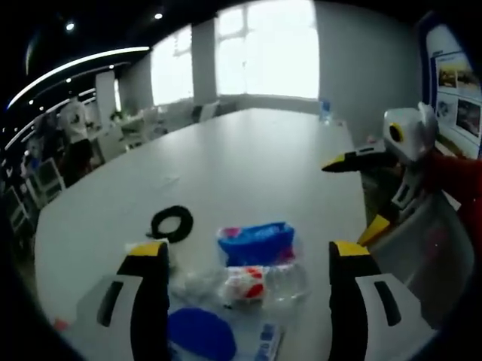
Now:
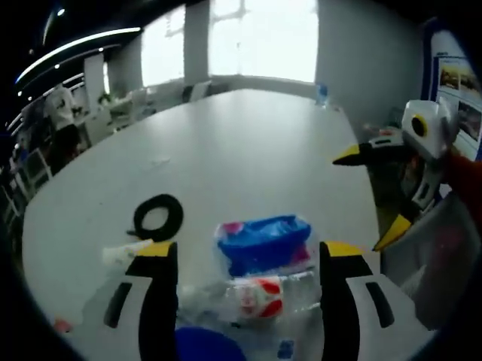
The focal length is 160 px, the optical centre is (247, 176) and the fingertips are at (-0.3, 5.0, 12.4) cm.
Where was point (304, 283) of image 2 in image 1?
[286, 274]
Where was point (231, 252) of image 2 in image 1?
[229, 248]
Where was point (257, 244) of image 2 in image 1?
[248, 243]
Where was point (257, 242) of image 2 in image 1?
[248, 241]
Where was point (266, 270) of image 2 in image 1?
[256, 264]
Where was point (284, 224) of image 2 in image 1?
[275, 229]
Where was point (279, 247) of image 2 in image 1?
[267, 246]
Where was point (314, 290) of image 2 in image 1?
[297, 282]
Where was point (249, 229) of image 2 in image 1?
[247, 233]
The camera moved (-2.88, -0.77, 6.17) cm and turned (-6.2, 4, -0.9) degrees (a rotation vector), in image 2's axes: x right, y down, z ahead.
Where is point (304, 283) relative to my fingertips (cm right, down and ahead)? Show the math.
Match in image 1: (286, 274)
Lens distortion: too large to triangulate
Estimated depth ≈ 15.0 cm
Right of the camera ≈ 6.8 cm
Down from the camera ≈ 12.6 cm
Offset = (right, down, depth) - fingertips = (6.8, 12.6, 15.0) - (-0.3, 5.0, 12.4) = (7.1, 7.6, 2.6) cm
If I closed now, would that point be between the fingertips? no
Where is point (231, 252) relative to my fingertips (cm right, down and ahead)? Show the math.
Match in image 1: (229, 248)
Lens distortion: small
With the camera's turn undone = (229, 248) rotated by (6.2, -4, 0.9) degrees = (218, 228)
Disparity in y = 228 - 252 = -24 px
Pixels from centre = 228 - 176 = 52 px
Depth = (focal length × move down - pixels from centre × move ahead) / disparity = (160 × (-0.77) - 52 × 6.17) / (-24) = (-123.2 - 320.84) / (-24) = -444.04 / (-24) = 18.5 cm
Right of the camera ≈ -2.0 cm
Down from the camera ≈ 9.5 cm
Offset = (right, down, depth) - fingertips = (-2.0, 9.5, 18.5) - (-0.3, 5.0, 12.4) = (-1.7, 4.5, 6.1) cm
If I closed now, would that point be between the fingertips? no
